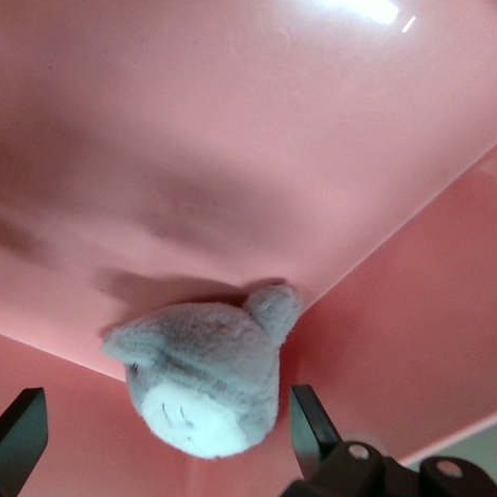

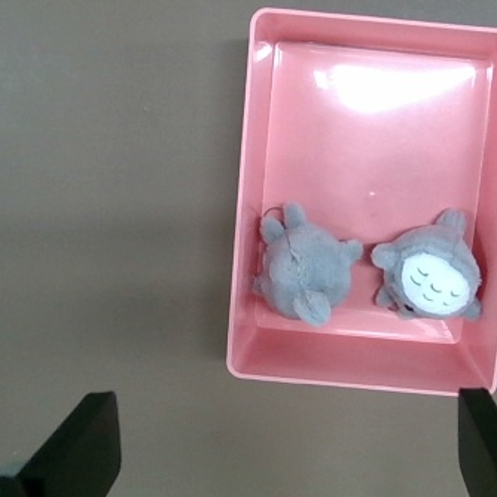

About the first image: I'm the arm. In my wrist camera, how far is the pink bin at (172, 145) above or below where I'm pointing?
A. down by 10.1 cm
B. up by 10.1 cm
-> B. up by 10.1 cm
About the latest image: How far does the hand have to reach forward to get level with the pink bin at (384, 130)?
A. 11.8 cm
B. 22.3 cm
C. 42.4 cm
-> C. 42.4 cm
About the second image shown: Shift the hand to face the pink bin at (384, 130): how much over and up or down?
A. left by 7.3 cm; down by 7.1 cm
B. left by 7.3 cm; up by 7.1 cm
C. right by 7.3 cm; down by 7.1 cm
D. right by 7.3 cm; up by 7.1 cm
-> D. right by 7.3 cm; up by 7.1 cm
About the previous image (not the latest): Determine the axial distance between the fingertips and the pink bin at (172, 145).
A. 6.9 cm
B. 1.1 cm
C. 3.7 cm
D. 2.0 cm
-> C. 3.7 cm
